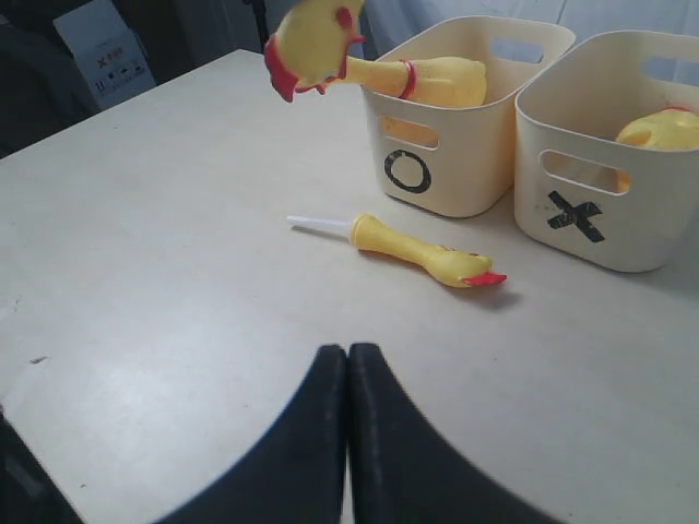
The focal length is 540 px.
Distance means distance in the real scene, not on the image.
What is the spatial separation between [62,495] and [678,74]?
0.740 m

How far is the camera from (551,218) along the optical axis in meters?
0.533

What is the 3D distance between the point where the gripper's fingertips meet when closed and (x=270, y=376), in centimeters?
37.7

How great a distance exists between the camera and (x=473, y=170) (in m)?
0.566

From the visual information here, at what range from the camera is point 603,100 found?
64.6 cm

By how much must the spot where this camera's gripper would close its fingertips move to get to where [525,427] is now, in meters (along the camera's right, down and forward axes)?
(0.136, 0.112, 0.292)

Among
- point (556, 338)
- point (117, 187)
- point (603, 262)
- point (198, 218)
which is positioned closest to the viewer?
point (556, 338)

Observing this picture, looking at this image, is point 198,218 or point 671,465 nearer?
point 671,465

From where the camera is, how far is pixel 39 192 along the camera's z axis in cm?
78.6

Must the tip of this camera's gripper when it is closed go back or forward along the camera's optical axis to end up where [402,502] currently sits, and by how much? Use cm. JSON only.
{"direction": "back", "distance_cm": 5.8}

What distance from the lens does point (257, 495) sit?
64 mm

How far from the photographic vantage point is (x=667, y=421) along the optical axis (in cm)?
40.2

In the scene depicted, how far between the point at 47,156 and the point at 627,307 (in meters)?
0.852

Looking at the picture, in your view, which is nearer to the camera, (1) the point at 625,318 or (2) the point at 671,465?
(2) the point at 671,465

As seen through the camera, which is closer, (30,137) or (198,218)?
(198,218)

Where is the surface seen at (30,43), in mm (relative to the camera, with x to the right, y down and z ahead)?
(-1034, -639, 1768)

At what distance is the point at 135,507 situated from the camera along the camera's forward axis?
0.403 metres

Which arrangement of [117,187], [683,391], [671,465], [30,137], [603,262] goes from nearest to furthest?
[671,465] → [683,391] → [603,262] → [117,187] → [30,137]

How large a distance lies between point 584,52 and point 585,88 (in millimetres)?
43

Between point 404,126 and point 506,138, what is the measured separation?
0.106 metres

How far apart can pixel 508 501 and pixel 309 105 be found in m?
0.880

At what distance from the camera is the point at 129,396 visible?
482 millimetres

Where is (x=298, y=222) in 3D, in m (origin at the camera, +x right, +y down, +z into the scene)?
(-0.058, -0.020, 0.643)

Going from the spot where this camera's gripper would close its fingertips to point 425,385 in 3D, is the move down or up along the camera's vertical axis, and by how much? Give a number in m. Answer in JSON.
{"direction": "down", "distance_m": 0.091}

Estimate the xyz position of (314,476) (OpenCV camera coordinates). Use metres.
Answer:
(-0.004, 0.030, 0.069)

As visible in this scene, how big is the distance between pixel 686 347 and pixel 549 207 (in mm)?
165

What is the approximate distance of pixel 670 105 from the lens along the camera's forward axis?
62.2 cm
